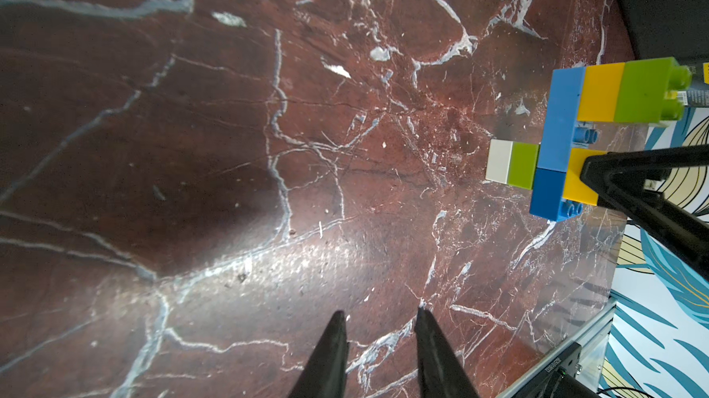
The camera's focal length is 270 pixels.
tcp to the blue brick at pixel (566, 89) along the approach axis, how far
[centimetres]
12.2

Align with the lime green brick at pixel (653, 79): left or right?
right

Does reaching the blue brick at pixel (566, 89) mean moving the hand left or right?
right

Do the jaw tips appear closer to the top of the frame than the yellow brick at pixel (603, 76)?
no

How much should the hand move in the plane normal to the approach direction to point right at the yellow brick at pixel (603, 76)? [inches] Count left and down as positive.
(-5.6, -2.4)

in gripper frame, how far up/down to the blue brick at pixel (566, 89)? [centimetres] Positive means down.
-5.2

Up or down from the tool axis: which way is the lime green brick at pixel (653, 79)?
up

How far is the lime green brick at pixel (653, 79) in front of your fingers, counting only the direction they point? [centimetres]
9.9

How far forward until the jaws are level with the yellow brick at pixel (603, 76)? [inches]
4.5

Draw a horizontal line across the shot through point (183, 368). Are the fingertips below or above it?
above

